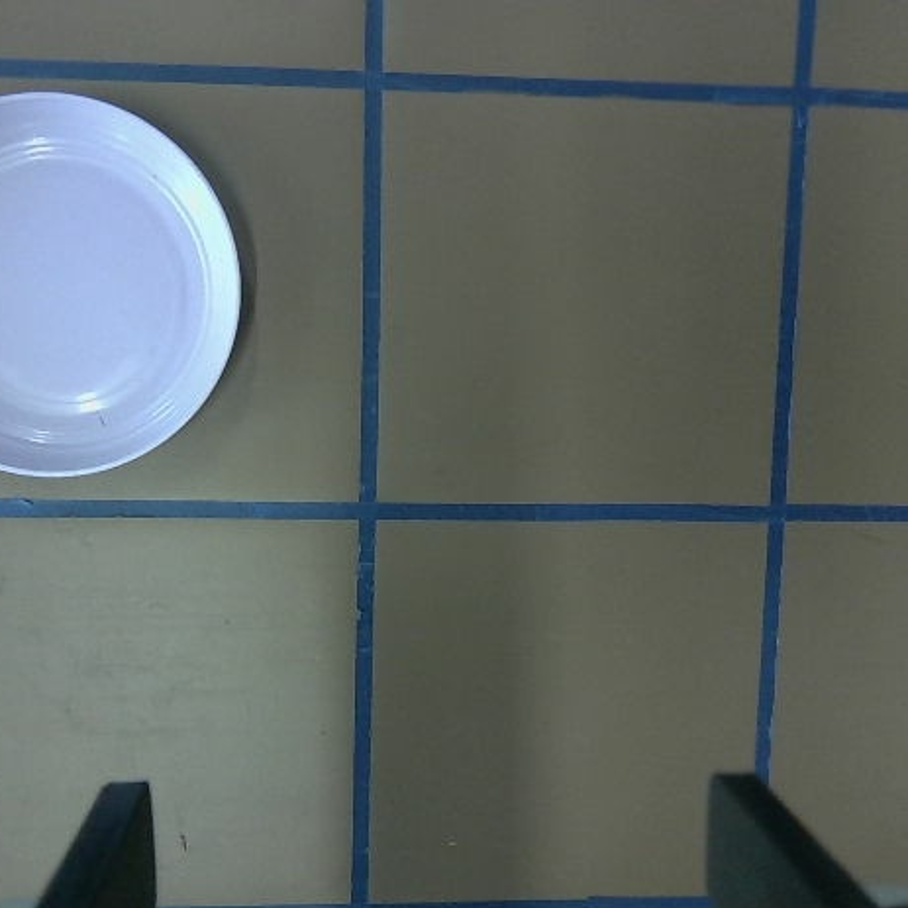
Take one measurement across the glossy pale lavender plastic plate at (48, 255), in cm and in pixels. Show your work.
True size ≈ 19.8 cm
Opposite edges: (47, 93), (47, 475)
Size in the image = 475 − 93 = 382 px
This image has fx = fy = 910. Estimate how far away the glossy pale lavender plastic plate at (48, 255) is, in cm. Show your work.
Depth = focal length × true size / size in the image = 910 × 19.8 / 382 = 47.2 cm
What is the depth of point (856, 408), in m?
0.527
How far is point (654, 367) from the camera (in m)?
0.519
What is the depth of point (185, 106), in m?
0.493
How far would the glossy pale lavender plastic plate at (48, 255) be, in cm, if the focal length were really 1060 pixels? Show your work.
Depth = focal length × true size / size in the image = 1060 × 19.8 / 382 = 54.9 cm
